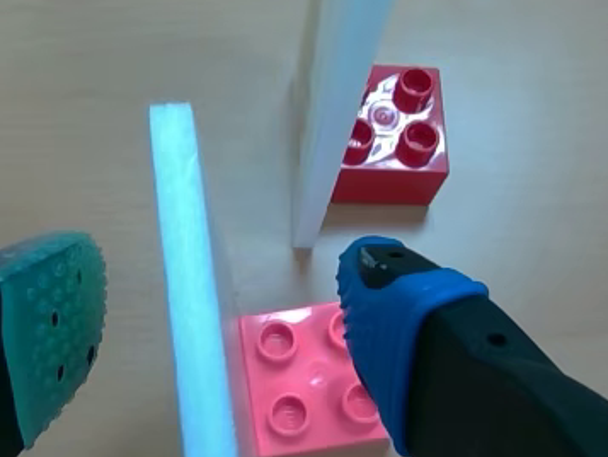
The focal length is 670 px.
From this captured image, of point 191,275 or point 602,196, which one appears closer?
point 191,275

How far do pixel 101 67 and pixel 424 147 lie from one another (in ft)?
0.334

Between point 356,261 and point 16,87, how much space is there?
14.3 centimetres

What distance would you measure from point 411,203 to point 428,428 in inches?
4.28

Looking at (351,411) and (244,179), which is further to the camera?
(244,179)

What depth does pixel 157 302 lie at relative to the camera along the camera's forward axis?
0.174m

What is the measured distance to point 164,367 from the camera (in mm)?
167

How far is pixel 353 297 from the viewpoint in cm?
10.0

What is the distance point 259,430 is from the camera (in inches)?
6.00

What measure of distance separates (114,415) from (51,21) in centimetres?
12.3

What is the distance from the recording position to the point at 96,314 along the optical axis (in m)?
0.106

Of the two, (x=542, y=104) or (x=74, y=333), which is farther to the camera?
(x=542, y=104)

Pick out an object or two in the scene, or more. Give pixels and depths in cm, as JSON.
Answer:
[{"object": "fern card", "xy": [358, 26], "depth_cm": 9.3}, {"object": "pink brick", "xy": [307, 387], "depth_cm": 15.5}, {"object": "red brick", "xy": [401, 142], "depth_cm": 16.7}]

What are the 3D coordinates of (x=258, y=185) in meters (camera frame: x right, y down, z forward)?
(-0.013, -0.012, 0.188)

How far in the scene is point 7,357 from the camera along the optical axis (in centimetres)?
8.1

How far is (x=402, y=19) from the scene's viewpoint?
0.693 feet

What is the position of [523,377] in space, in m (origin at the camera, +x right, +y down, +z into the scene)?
(0.021, 0.015, 0.065)

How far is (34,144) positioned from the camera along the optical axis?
19.0 cm
